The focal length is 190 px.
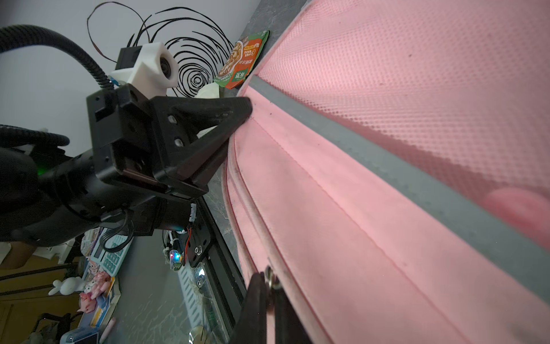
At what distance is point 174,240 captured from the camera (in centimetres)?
40.9

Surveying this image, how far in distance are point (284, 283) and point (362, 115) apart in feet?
0.234

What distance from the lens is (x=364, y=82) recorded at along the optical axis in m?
0.088

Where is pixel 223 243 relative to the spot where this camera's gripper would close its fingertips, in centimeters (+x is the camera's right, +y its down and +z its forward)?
(-7.6, 6.6, 23.4)

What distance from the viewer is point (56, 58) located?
422mm

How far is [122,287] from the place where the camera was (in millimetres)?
524

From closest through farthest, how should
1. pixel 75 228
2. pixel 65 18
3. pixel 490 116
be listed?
1. pixel 490 116
2. pixel 75 228
3. pixel 65 18

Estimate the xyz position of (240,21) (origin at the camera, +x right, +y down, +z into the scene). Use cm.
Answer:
(-8.4, -41.0, 56.4)

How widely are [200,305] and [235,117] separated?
307mm

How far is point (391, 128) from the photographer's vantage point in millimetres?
69

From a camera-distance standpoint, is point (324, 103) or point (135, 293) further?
point (135, 293)

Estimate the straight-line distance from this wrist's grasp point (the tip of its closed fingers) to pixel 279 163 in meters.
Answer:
0.055

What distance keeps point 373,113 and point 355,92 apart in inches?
0.70

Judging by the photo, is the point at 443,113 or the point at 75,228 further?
the point at 75,228

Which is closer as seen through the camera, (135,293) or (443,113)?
(443,113)

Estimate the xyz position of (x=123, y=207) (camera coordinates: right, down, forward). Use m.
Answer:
(-0.122, 0.029, 0.161)

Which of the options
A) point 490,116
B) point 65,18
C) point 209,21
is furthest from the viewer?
point 209,21

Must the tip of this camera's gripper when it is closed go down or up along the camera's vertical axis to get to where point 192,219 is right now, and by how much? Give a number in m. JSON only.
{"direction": "down", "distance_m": 0.040}

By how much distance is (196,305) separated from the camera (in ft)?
1.056

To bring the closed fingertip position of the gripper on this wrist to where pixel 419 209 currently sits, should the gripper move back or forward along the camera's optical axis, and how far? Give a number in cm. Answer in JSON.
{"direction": "back", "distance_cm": 4.0}

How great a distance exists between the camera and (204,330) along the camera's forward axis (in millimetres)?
292

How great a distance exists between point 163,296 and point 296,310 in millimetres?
443

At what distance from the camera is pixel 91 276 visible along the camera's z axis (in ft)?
1.967

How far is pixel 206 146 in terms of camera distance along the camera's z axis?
0.479 ft

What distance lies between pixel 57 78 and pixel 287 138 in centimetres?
62.1

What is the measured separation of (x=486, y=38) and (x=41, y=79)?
0.701 m

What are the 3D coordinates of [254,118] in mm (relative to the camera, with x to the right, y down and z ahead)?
(-11, -39, 152)
